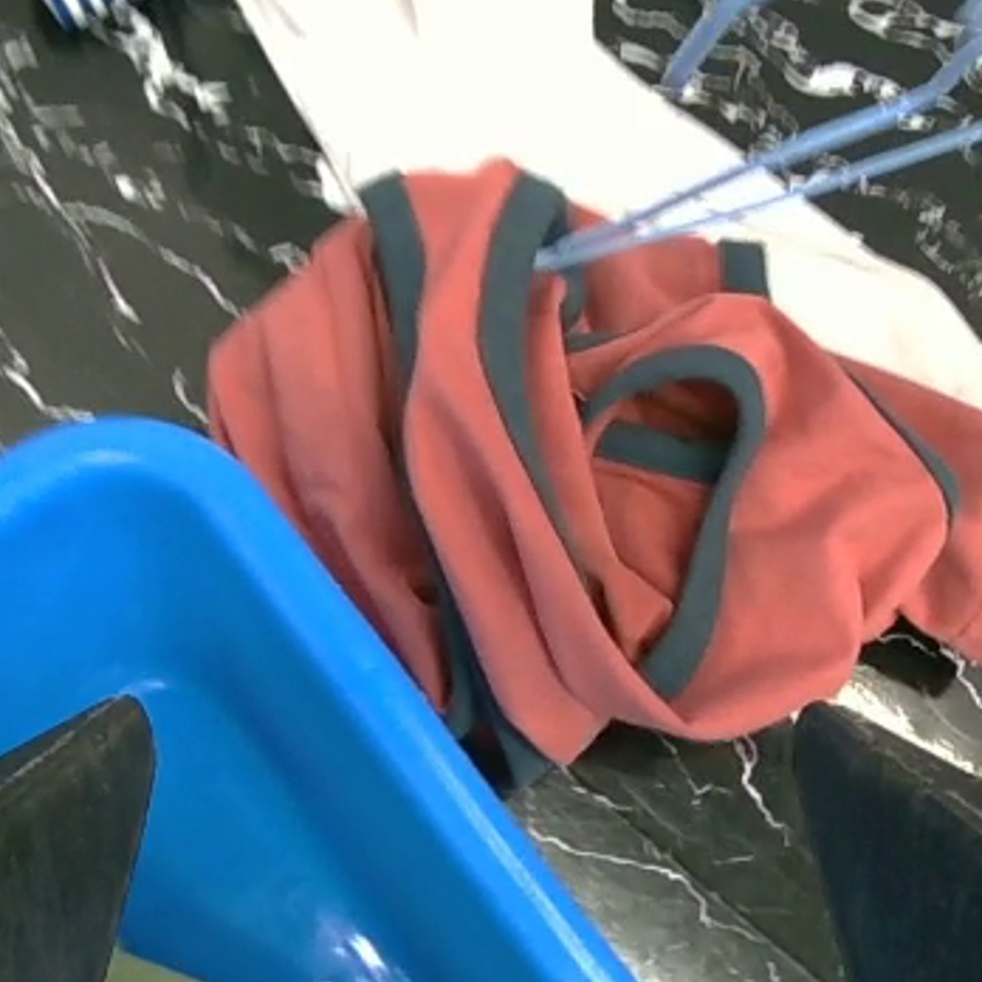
Query: hey, in this photo is the red garment at (675,509) on the left or right side of the white garment at (424,29)?
Result: right
Query: Would the blue bin at (337,876) need to move right or left in this photo to end up aligned with the gripper?
Result: right
Query: To reach the red garment at (675,509) in this image, which way should the white garment at (424,29) go vertically?
Result: down
Query: Vertical direction only, in the image: which way is the red garment at (675,509) from the blue bin at (337,876), up or down?
Result: up
